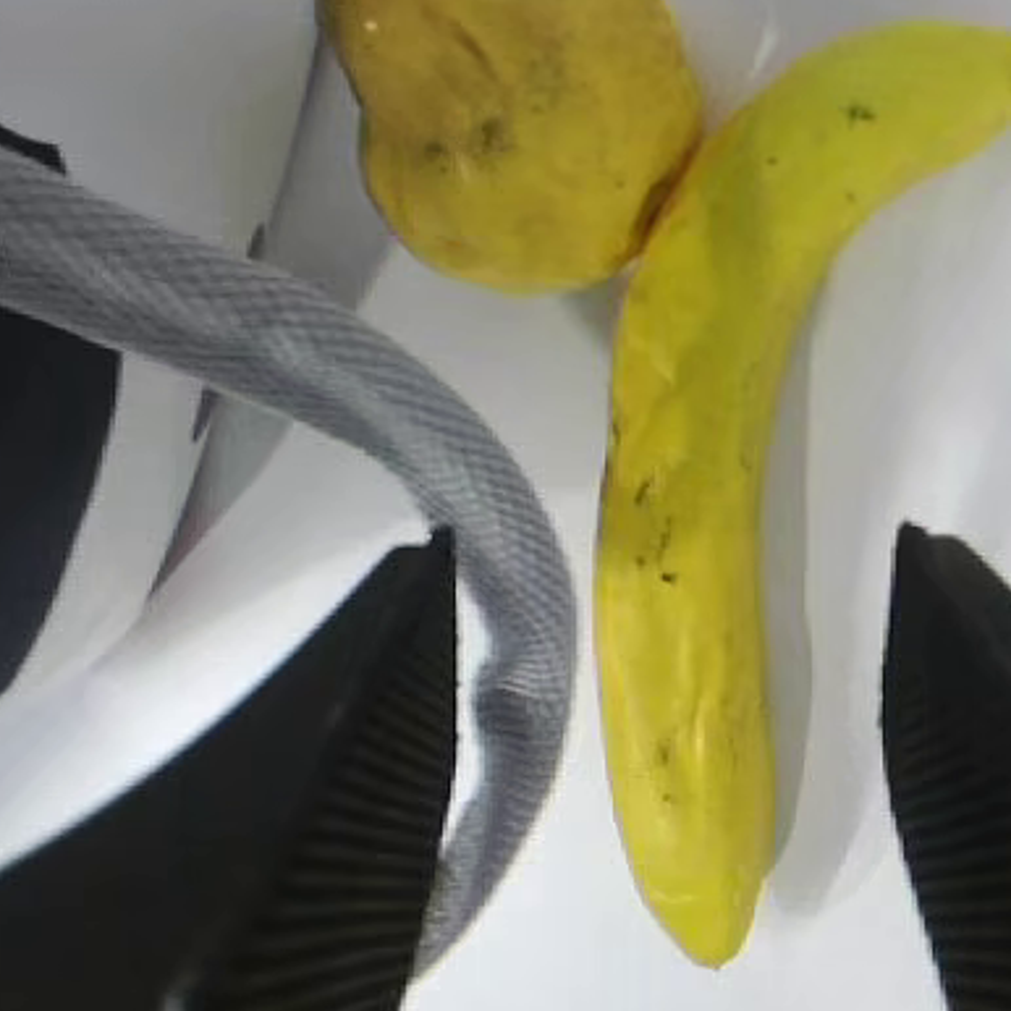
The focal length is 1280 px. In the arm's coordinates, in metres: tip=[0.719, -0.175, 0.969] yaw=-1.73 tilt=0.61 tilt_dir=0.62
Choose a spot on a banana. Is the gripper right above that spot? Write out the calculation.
Banana: at (711, 512)
Spot straight below the gripper: (982, 477)
Gap right in the picture ≈ -0.043 m
Gap up in the picture ≈ -0.005 m
Picture right, in the arm's axes = (cos(yaw), sin(yaw)) = (cos(-1.73), sin(-1.73)) = (-0.159, -0.987)
Picture up, in the arm's axes = (-sin(yaw), cos(yaw)) = (0.987, -0.159)
Move = gap right × picture right + gap up × picture up = -0.043 × (-0.159, -0.987) + (-0.005) × (0.987, -0.159) = (0.002, 0.043) m
Target = tip + move = (0.719, -0.175) + (0.002, 0.043) = (0.721, -0.132) m
Distance to move = √(0.002² + 0.043²) = 0.043 m
Lined up (within 0.02 m)? 0.043 ≥ 0.02, so no
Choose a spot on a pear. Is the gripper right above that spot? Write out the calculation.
Pear: at (519, 100)
Spot straight below the gripper: (982, 477)
Gap right in the picture ≈ -0.069 m
Gap up in the picture ≈ 0.070 m
Picture right, in the arm's axes = (cos(yaw), sin(yaw)) = (cos(-1.73), sin(-1.73)) = (-0.159, -0.987)
Picture up, in the arm's axes = (-sin(yaw), cos(yaw)) = (0.987, -0.159)
Move = gap right × picture right + gap up × picture up = -0.069 × (-0.159, -0.987) + 0.070 × (0.987, -0.159) = (0.080, 0.057) m
Target = tip + move = (0.719, -0.175) + (0.080, 0.057) = (0.799, -0.118) m
Distance to move = √(0.080² + 0.057²) = 0.098 m
Lined up (within 0.02 m)? 0.098 ≥ 0.02, so no
